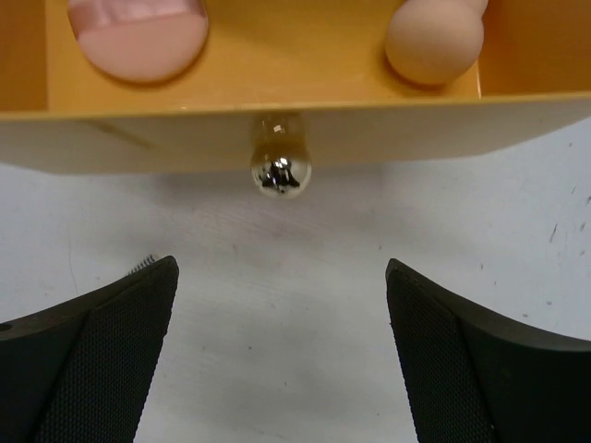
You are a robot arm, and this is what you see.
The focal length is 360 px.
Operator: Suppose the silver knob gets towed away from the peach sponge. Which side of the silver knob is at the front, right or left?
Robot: left
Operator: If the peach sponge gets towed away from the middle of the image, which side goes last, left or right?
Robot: left
